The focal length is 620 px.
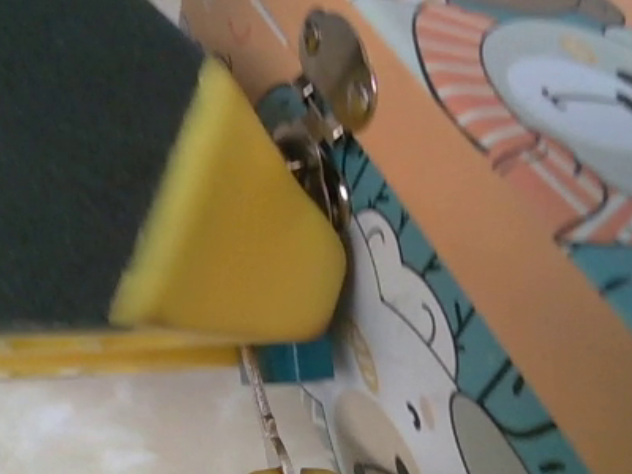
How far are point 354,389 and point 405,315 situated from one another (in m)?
0.023

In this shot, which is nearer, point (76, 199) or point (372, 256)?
point (76, 199)

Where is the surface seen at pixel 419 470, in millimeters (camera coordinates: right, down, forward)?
(15, 34, 91)

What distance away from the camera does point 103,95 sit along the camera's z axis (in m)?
0.070

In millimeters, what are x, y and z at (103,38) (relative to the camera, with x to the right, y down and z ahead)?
(-25, -23, 72)

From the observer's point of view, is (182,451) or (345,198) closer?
(345,198)

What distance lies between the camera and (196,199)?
0.071m

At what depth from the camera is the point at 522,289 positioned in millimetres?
65

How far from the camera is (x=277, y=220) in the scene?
0.272 ft

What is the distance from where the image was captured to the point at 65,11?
0.070 metres

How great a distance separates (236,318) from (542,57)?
0.054 meters

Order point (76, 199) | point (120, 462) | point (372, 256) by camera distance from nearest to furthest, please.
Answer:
1. point (76, 199)
2. point (372, 256)
3. point (120, 462)

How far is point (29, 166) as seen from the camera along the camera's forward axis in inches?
2.53

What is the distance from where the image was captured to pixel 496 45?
0.085 metres

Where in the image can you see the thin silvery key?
(269, 419)

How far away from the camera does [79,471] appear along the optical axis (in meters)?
0.167

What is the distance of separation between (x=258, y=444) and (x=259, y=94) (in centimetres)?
9.8

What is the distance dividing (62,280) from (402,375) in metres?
0.050
